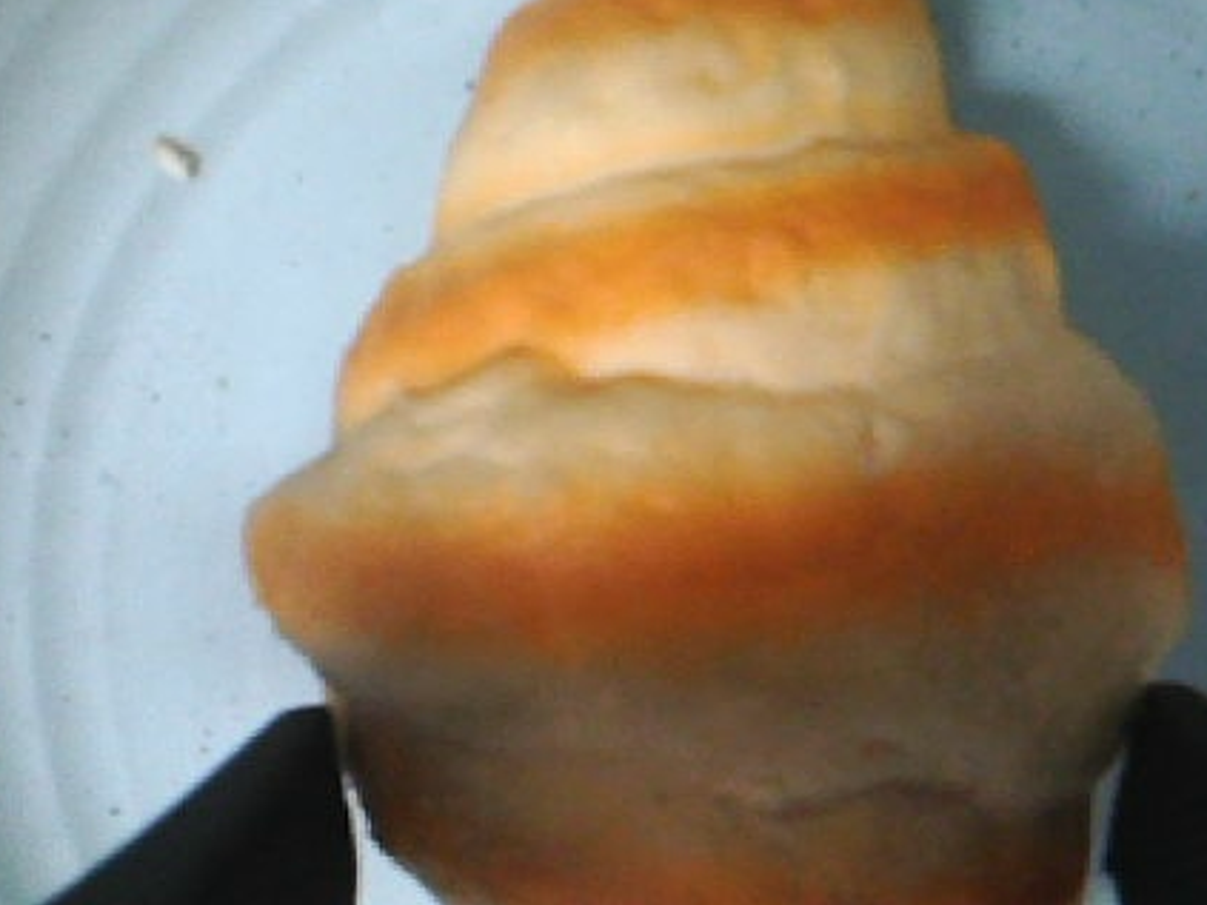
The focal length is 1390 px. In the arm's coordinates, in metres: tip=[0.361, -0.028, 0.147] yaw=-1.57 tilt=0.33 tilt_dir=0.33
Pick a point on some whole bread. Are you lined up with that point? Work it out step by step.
Whole bread: pixel (726, 566)
Spot straight below the gripper: (755, 800)
Gap right in the picture ≈ -0.001 m
Gap up in the picture ≈ 0.021 m
Picture right, in the arm's axes = (cos(yaw), sin(yaw)) = (cos(-1.57), sin(-1.57)) = (0.001, -1.000)
Picture up, in the arm's axes = (-sin(yaw), cos(yaw)) = (1.000, 0.001)
Move = gap right · picture right + gap up · picture up = -0.001 · (0.001, -1.000) + 0.021 · (1.000, 0.001) = (0.021, 0.001) m
Goal = tip + move = (0.361, -0.028) + (0.021, 0.001) = (0.382, -0.027) m
Distance to move = √(0.021² + 0.001²) = 0.021 m
Lined up (within 0.02 m)? 0.021 ≥ 0.02, so no
